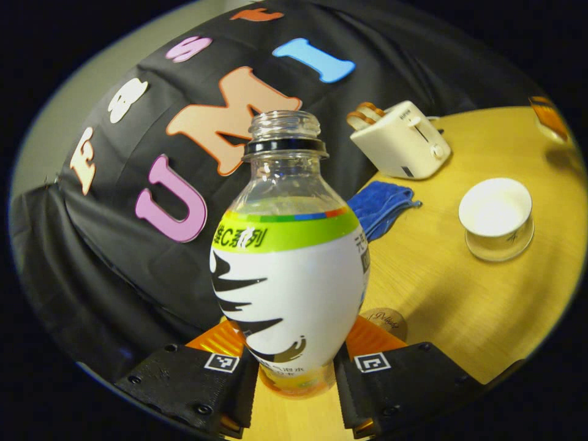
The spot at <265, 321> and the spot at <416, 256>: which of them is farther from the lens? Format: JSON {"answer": "spot at <416, 256>"}
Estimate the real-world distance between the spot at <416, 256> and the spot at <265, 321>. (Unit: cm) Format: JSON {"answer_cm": 26.4}
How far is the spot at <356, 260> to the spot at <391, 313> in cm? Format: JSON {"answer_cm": 19.6}
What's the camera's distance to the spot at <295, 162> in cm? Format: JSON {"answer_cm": 7.6}
